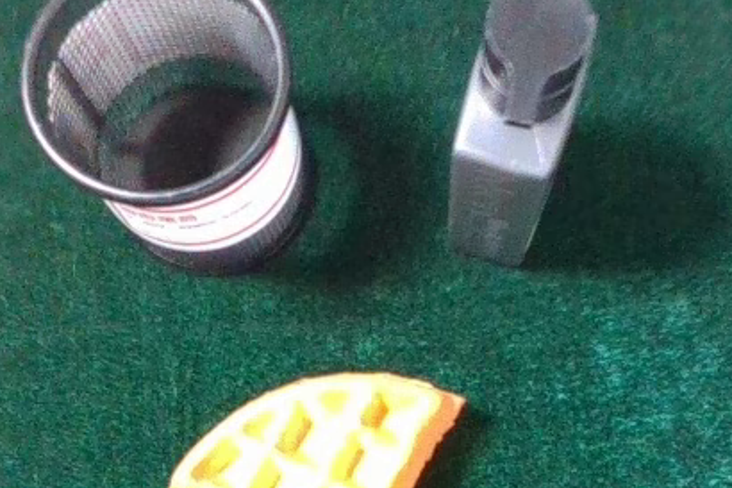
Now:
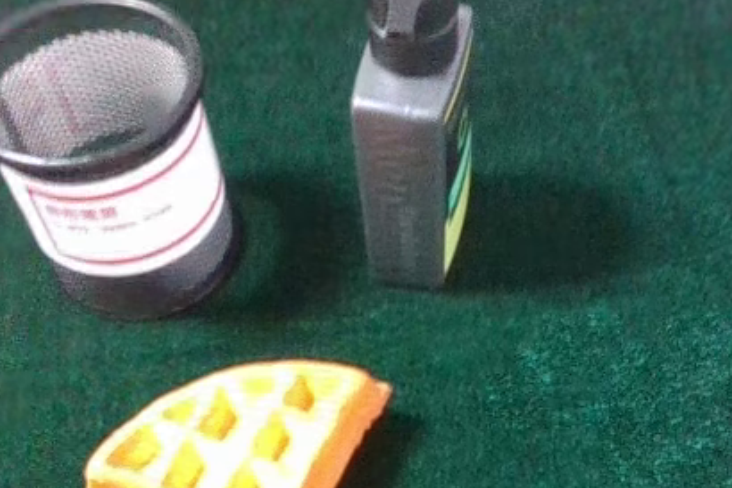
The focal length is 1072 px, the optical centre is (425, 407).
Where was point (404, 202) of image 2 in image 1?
[494, 217]
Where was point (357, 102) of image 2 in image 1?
[463, 148]
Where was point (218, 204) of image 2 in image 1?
[294, 176]
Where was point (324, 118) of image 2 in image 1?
[406, 23]
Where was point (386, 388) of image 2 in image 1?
[459, 401]
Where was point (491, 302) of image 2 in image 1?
[570, 284]
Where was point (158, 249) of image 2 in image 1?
[233, 233]
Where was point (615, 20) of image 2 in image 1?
out of view
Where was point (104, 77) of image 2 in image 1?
[174, 19]
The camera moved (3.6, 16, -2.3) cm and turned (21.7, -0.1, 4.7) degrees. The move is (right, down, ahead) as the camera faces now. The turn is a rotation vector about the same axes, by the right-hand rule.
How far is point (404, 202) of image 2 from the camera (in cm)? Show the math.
In image 1: (494, 217)
Lens distortion: small
Corrected for the turn = (494, 217) rotated by (-21.7, 0.1, -4.7) degrees = (497, 622)
Shift in y = 622 − 202 = 420 px
Pixels from centre = 622 − 407 = 215 px
Depth = (focal length × move down − pixels from centre × move ahead) / shift = (1072 × 16 − 215 × (-2.3)) / 420 = (17152 − (-494.5)) / 420 = 17646.5 / 420 = 42.0 cm
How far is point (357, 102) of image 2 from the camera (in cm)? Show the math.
In image 1: (463, 148)
Lens distortion: small
Corrected for the turn = (463, 148) rotated by (-21.7, 0.1, -4.7) degrees = (460, 557)
Shift in y = 557 − 102 = 455 px
Pixels from centre = 557 − 407 = 150 px
Depth = (focal length × move down − pixels from centre × move ahead) / shift = (1072 × 16 − 150 × (-2.3)) / 455 = (17152 − (-345)) / 455 = 17497 / 455 = 38.5 cm
